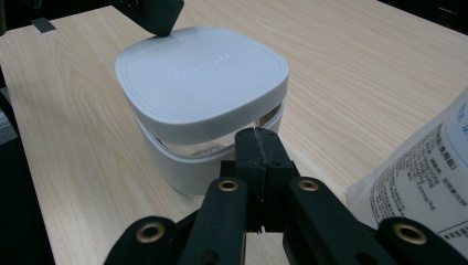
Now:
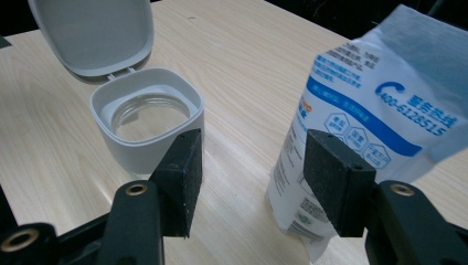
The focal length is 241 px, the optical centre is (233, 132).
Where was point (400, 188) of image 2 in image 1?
on the gripper
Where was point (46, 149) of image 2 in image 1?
[82, 144]
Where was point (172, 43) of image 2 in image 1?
[220, 27]
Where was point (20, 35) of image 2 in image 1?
[64, 19]
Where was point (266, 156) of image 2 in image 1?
[339, 168]
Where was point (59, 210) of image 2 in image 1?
[91, 220]
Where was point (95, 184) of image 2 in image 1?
[132, 191]
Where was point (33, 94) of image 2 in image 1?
[72, 81]
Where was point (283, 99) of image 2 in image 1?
[355, 96]
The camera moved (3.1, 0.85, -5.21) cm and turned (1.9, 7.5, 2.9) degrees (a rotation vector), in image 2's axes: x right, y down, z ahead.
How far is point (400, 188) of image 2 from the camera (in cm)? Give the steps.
Same point in image 1: it moves with the camera, so can't triangulate
Estimated depth ≈ 7.0 cm
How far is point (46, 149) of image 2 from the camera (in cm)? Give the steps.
Same point in image 1: (82, 144)
Lens distortion: small
With the camera's turn undone = (82, 144) rotated by (-1.9, -7.5, -2.9) degrees = (34, 163)
Shift in y = 163 − 149 = 14 px
Pixels from centre = 163 − 132 = 31 px
Depth = (focal length × move down − pixels from centre × move ahead) ÷ shift = (241 × 0.85 − 31 × (-5.21)) ÷ 14 = (204.85 − (-161.51)) ÷ 14 = 366.36 ÷ 14 = 26.2 cm
